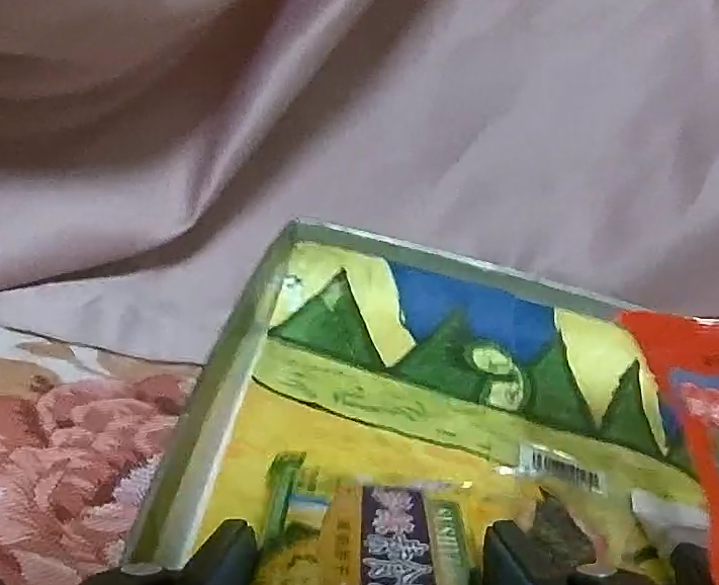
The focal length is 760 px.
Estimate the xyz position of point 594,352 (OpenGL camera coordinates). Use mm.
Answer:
(103, -25, -320)

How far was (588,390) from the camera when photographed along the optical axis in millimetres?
311

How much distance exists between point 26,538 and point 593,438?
0.693ft

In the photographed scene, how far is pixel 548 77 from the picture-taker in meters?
0.390

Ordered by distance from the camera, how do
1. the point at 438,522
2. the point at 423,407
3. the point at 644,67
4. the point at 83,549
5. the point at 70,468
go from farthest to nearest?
the point at 644,67 > the point at 423,407 > the point at 70,468 > the point at 83,549 > the point at 438,522

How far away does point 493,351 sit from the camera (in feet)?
1.026

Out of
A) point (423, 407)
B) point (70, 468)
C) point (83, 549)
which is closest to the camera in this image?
point (83, 549)

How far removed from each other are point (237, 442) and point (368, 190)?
210 millimetres

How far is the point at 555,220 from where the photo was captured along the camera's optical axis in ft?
1.339

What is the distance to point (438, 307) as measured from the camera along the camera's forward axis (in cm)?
31.6

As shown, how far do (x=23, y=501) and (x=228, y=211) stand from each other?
0.203 meters

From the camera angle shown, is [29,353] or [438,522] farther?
[29,353]

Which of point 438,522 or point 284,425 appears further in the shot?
point 284,425

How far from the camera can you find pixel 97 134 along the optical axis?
0.980 feet

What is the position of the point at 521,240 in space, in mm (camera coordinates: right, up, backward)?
(89, 30, -413)

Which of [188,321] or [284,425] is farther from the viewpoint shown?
[188,321]

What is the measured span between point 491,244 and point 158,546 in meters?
0.295

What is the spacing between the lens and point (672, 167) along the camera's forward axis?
38.8 cm

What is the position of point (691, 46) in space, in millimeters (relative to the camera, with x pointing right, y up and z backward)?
(179, 137, -369)

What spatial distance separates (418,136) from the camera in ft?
1.321

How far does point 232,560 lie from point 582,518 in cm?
15.1

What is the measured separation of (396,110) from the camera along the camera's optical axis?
400 mm

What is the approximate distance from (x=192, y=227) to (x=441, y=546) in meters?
0.228
